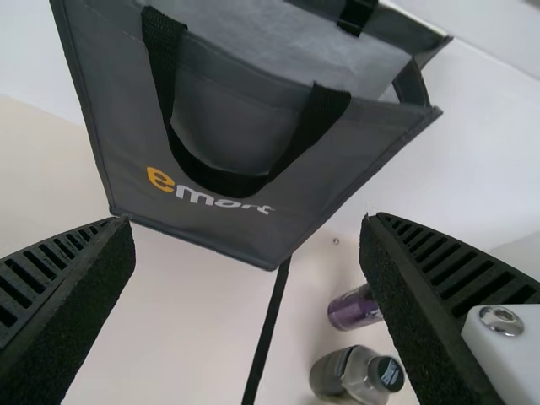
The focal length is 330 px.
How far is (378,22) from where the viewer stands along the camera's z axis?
0.31 meters

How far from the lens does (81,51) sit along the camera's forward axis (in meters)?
0.26

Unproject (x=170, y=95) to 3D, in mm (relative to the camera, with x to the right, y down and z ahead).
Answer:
(-73, -78, 242)

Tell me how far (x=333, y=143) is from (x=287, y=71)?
145mm

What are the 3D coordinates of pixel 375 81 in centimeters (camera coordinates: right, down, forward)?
(11.4, -13.1, 35.9)

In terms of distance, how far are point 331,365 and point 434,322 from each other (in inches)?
17.34

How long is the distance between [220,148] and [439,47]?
0.23 metres

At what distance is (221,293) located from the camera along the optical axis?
53.2 centimetres

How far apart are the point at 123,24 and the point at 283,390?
0.50 meters

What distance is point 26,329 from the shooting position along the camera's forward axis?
6.4 centimetres

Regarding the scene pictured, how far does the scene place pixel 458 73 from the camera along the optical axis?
1.146ft

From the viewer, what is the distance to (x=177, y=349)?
1.552 ft

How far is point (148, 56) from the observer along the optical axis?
0.23 meters

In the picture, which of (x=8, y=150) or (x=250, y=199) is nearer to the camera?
(x=250, y=199)

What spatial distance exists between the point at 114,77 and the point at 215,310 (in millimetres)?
371

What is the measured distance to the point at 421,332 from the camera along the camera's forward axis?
0.07 metres

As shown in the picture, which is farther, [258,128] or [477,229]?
[477,229]

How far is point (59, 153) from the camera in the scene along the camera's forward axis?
56.1 cm

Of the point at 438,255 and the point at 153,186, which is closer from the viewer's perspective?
the point at 438,255

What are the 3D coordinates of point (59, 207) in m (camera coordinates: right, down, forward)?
(-0.333, 0.008, 0.518)

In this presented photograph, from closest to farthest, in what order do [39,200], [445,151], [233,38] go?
[233,38] → [445,151] → [39,200]

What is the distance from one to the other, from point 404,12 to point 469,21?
0.06 metres

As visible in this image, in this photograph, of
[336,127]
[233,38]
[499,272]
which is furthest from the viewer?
[233,38]
